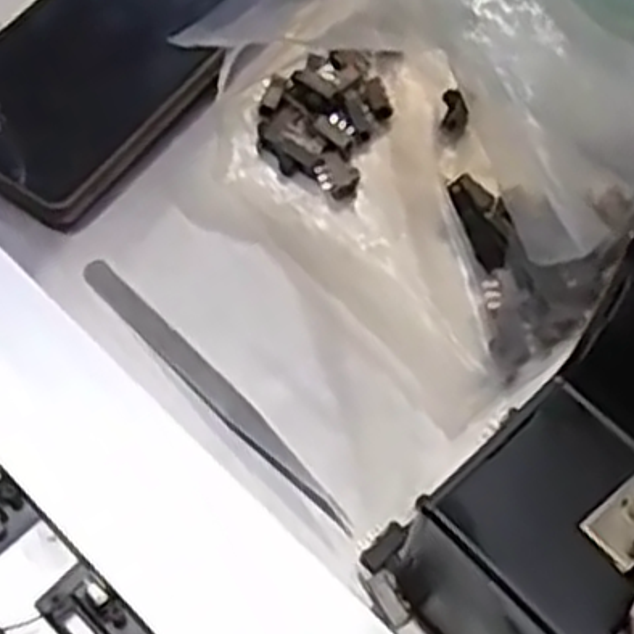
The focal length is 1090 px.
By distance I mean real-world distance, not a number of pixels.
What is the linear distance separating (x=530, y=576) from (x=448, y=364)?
11.8 centimetres

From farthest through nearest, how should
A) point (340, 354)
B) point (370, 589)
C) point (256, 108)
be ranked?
point (256, 108) → point (340, 354) → point (370, 589)

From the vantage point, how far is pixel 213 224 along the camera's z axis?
0.400 m

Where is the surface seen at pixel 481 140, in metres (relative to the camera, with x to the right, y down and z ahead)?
(0.061, -0.066, 0.404)

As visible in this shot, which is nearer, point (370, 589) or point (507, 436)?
point (507, 436)

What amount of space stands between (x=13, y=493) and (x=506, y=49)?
0.196m

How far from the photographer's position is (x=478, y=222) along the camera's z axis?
397mm

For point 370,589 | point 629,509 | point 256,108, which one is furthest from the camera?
point 256,108

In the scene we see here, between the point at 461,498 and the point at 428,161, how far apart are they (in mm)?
180

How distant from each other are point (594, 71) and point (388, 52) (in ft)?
0.371

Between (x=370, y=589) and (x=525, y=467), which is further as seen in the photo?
(x=370, y=589)

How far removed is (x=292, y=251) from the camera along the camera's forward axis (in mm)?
397

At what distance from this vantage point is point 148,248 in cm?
39.7

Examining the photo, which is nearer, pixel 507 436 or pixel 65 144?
pixel 507 436

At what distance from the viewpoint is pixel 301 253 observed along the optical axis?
1.302ft

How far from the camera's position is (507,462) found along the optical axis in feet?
0.910

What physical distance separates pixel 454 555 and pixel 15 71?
9.70 inches

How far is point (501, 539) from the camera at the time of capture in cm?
26.9

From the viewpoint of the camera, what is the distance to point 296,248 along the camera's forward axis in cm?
39.8

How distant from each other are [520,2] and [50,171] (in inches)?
6.91

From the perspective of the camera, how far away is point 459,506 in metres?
0.272

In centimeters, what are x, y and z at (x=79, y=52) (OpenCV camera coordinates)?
(-9.4, -10.4, 42.4)

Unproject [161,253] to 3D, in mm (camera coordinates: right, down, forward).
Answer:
(-57, -23, 397)
